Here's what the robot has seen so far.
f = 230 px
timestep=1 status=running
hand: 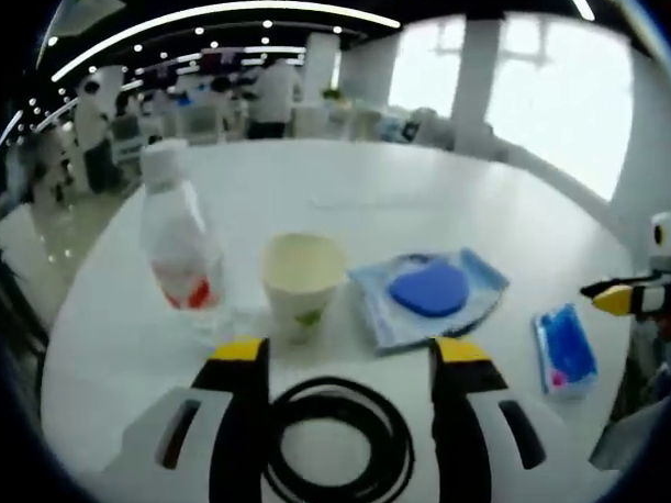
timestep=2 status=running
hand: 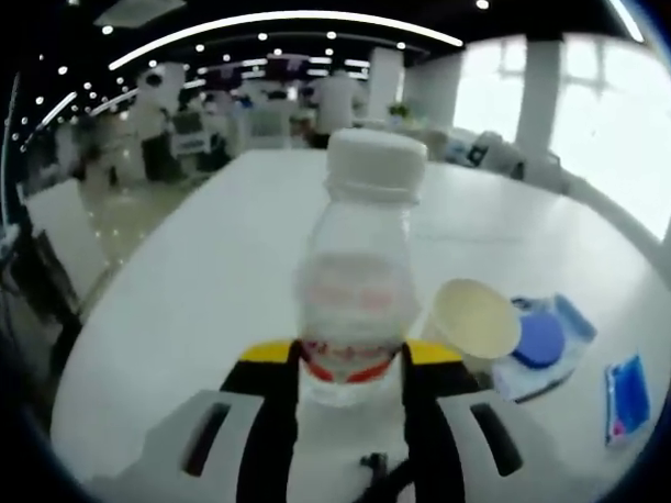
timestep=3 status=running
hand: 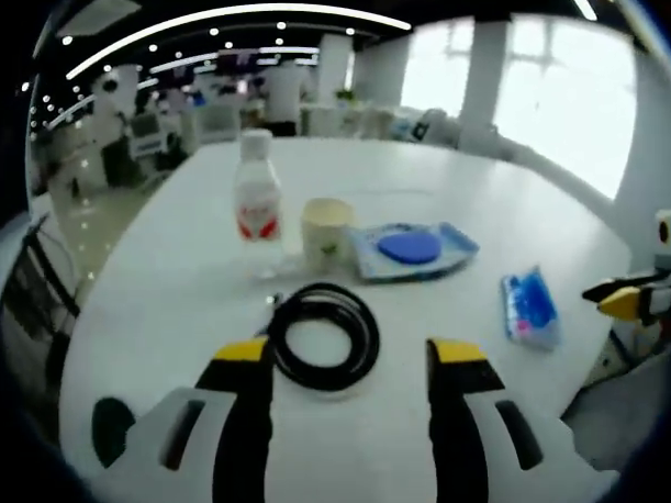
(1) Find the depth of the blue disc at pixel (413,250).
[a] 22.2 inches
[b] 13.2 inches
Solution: b
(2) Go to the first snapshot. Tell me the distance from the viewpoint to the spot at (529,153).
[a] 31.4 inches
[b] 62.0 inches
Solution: b
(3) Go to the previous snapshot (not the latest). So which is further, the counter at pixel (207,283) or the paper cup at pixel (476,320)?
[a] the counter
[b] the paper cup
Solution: a
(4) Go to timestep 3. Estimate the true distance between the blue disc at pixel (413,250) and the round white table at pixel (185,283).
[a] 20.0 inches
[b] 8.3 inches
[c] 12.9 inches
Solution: c
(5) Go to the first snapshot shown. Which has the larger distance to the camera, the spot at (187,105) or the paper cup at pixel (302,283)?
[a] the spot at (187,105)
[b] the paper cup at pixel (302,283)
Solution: a
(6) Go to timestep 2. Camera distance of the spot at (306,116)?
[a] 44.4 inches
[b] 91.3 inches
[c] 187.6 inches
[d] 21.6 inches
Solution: b
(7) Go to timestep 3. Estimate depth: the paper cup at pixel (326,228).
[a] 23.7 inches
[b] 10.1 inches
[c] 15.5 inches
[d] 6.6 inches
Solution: b
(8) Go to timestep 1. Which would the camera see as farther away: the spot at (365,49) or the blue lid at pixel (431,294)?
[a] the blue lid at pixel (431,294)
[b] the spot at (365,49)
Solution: b
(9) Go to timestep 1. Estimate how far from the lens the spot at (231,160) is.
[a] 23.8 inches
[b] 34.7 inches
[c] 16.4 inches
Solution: a
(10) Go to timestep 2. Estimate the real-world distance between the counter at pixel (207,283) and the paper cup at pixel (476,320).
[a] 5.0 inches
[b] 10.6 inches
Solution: b
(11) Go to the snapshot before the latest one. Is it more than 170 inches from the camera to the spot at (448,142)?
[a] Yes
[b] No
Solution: b
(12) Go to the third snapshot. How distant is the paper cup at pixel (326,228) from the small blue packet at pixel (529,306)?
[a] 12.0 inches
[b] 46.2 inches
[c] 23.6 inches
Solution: a
